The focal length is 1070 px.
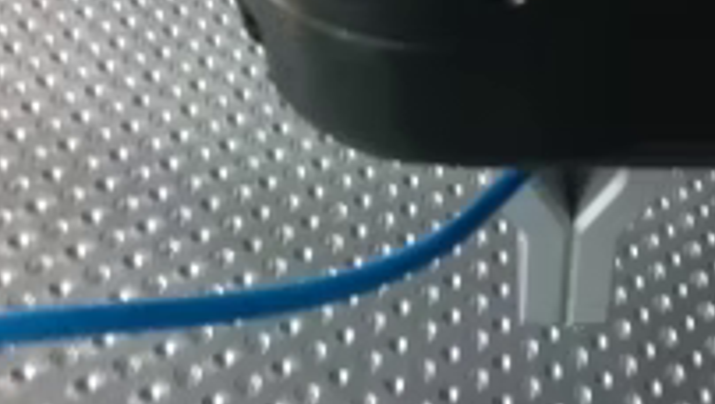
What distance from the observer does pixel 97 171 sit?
44.5 centimetres

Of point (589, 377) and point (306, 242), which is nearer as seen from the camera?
point (589, 377)

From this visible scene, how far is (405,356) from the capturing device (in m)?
0.392

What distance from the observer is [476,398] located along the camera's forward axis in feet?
1.250

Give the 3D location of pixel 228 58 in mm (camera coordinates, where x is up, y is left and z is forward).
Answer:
(68, 61, 527)

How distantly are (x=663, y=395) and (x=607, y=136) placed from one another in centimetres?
32.6

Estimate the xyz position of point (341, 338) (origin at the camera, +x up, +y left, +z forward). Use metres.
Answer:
(-0.050, 0.006, 0.399)

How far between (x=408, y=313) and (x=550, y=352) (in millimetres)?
56

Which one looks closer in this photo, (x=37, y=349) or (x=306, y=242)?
(x=37, y=349)

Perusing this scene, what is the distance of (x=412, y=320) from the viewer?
407 mm

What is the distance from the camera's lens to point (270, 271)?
1.377 feet

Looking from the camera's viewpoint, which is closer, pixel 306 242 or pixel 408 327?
pixel 408 327

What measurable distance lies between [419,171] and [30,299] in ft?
0.573

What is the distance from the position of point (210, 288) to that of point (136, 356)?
41mm

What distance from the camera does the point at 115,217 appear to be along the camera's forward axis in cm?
42.6

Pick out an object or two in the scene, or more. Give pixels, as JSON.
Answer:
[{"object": "blue cable", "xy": [164, 310]}]

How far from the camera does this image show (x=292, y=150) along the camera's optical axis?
47.9 cm

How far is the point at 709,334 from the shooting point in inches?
16.86
